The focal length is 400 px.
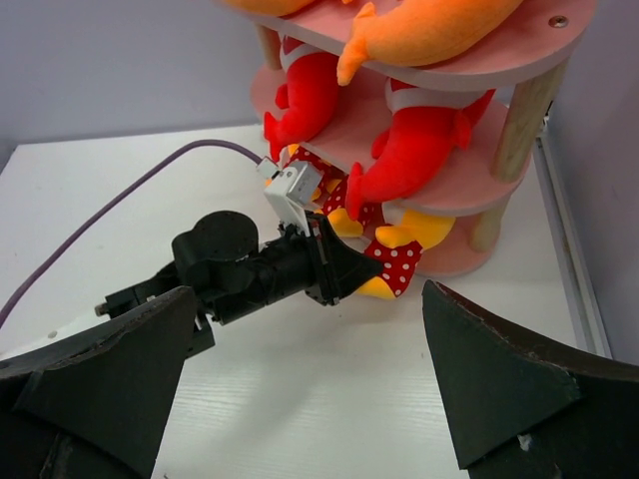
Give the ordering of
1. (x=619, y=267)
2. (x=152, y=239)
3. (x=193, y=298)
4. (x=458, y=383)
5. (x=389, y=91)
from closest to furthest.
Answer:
(x=458, y=383)
(x=193, y=298)
(x=389, y=91)
(x=619, y=267)
(x=152, y=239)

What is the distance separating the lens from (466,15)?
0.231 meters

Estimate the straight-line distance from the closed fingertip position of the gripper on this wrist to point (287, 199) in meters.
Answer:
0.245

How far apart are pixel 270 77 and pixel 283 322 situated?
0.353 metres

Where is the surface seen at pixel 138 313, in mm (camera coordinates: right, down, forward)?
(-52, 20, 112)

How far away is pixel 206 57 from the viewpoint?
2.233 ft

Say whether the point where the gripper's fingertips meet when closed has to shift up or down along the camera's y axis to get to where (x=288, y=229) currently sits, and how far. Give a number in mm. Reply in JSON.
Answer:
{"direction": "up", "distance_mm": 33}

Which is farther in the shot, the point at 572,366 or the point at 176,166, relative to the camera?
the point at 176,166

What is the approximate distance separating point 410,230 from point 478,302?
0.174 m

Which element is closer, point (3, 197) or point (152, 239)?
point (152, 239)

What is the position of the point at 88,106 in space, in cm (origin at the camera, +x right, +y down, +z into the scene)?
(-47.8, -27.9, 80.1)

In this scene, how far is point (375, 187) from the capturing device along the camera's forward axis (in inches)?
15.93

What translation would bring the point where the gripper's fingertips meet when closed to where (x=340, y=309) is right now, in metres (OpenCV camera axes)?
(0.034, 0.079, 0.427)

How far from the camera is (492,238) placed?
20.52 inches

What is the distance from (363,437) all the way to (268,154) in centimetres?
51.2

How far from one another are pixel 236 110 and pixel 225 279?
525 millimetres

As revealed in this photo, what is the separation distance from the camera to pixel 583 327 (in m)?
0.508

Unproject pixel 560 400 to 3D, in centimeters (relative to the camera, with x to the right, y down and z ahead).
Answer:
(3.8, 2.5, 6.2)

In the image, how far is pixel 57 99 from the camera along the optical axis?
79.2 centimetres

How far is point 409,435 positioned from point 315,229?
28.8 centimetres

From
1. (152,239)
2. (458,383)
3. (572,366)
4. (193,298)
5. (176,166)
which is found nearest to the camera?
(572,366)

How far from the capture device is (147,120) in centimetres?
82.0

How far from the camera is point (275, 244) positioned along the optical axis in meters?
0.412

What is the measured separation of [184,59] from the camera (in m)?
0.686

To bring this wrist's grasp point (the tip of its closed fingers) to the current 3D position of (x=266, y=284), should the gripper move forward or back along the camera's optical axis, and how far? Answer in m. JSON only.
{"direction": "forward", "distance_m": 0.236}

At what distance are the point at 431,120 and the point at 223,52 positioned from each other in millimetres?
454

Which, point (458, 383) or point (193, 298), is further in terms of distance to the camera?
point (193, 298)
